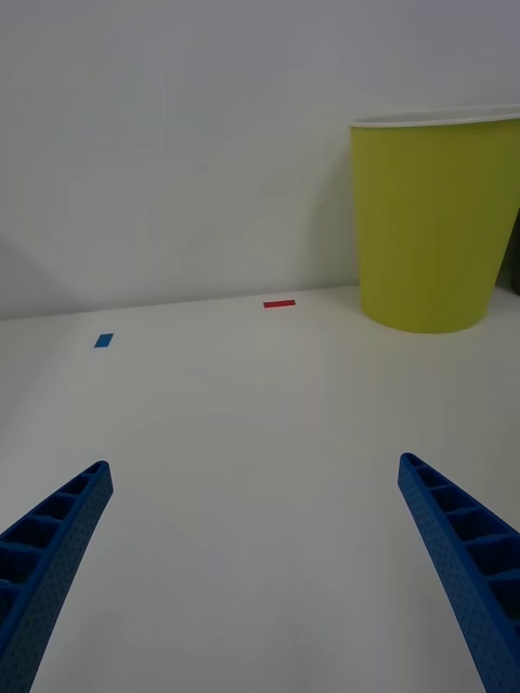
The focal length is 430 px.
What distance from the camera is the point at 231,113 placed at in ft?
1.744

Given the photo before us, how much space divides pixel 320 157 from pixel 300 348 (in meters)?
0.263

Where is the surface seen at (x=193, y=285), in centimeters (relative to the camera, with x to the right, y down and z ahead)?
(-9.9, -9.6, 64.5)

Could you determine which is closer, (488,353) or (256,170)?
(488,353)

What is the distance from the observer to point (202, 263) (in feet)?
2.064

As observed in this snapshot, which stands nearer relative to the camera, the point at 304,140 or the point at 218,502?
the point at 218,502

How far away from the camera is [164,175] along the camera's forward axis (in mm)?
565

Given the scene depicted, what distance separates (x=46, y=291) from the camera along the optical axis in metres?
0.639

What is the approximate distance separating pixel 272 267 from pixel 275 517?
0.419m

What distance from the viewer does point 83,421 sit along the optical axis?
0.410 m

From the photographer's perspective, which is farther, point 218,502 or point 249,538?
point 218,502

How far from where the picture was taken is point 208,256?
2.047 ft

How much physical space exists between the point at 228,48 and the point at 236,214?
0.194 meters

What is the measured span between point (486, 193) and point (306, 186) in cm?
24.2

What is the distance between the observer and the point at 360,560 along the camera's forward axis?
0.851 ft

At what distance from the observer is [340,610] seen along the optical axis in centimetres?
23.4

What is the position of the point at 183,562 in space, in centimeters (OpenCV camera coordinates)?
(-4.7, 13.4, 26.6)

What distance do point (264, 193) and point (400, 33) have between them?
0.792ft

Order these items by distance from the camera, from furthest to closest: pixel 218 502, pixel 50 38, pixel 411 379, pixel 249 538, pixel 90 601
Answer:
pixel 50 38 → pixel 411 379 → pixel 218 502 → pixel 249 538 → pixel 90 601

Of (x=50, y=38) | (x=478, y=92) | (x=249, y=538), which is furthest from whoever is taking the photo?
(x=478, y=92)

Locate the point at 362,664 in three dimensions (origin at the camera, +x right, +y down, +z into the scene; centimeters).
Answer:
(5.2, 15.7, 21.0)

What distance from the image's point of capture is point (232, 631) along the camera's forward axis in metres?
0.227

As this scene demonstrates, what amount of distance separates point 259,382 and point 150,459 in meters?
0.143
